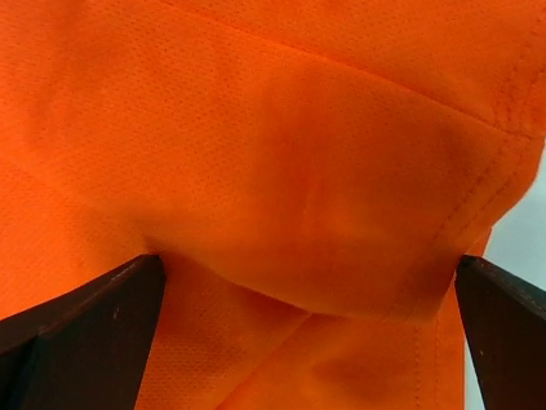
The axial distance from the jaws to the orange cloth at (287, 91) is 0.030 m.
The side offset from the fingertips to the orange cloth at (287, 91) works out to 0.006 m left.
